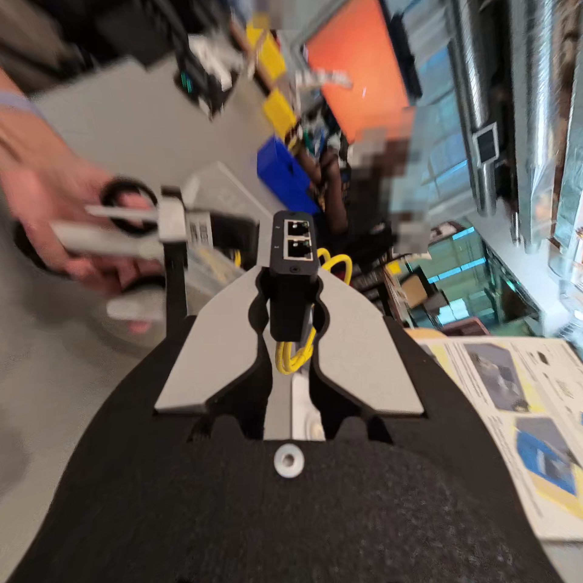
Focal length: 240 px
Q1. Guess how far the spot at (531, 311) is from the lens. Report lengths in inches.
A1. 190 in.

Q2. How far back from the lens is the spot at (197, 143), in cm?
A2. 62 cm.

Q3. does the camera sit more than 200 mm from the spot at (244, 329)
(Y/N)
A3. N.

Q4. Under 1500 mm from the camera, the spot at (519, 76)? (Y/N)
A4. N.

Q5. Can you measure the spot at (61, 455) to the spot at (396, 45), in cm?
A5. 426 cm.

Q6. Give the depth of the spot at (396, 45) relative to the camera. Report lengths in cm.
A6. 286 cm.

